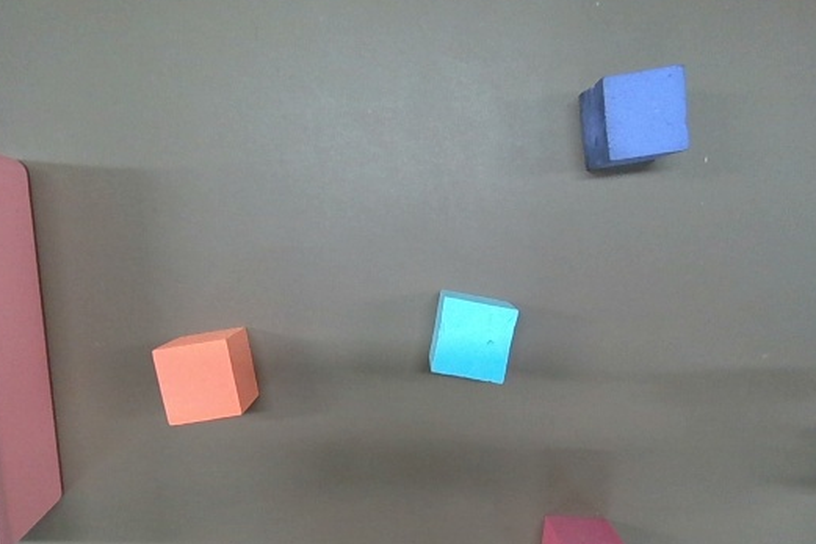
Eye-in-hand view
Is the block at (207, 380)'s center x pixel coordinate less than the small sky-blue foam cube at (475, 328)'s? yes
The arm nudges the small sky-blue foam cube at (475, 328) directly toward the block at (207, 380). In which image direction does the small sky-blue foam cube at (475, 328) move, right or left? left
